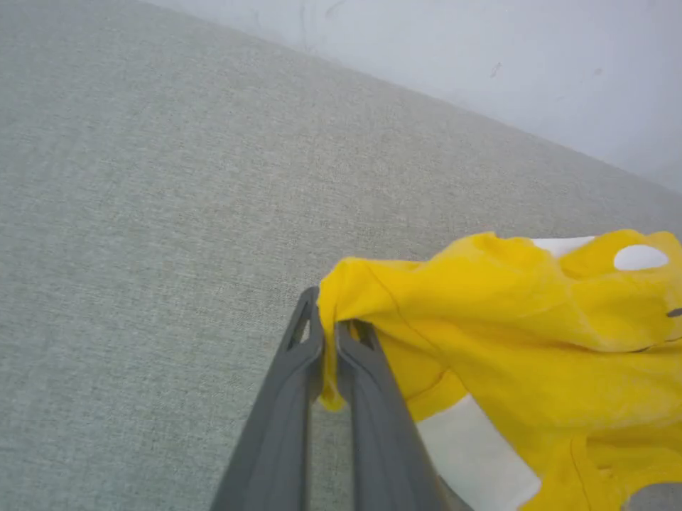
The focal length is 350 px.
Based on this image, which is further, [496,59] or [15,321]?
[496,59]

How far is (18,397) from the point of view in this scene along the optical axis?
0.440ft

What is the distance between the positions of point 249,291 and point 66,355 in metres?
0.079

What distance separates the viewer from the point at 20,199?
0.174 m

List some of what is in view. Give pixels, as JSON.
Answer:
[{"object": "fabric", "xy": [528, 341]}]

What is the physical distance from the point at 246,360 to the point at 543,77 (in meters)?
0.544

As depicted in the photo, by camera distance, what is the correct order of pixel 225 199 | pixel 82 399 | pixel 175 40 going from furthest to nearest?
pixel 175 40 → pixel 225 199 → pixel 82 399

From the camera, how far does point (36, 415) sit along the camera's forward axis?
133mm

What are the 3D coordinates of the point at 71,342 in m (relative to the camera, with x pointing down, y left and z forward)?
(0.037, 0.114, 0.147)

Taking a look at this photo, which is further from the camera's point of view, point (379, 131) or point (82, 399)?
point (379, 131)

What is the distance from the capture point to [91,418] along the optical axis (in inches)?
5.39

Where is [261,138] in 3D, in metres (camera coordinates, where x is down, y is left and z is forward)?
(-0.081, 0.055, 0.240)

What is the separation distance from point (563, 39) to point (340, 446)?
0.539 meters

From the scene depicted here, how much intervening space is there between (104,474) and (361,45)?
51.9 centimetres

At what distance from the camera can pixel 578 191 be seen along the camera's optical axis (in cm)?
32.3

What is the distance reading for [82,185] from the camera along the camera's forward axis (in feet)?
0.610

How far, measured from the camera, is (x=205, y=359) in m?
0.156

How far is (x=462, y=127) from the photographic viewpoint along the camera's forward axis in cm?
33.3
